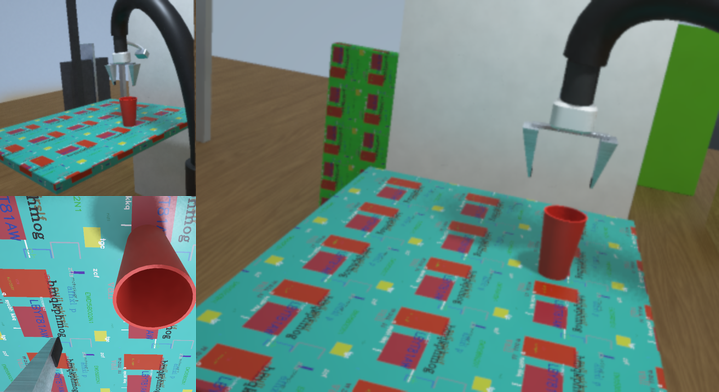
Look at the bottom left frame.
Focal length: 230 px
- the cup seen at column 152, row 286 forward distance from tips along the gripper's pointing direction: 100 mm
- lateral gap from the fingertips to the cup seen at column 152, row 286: 22 mm right
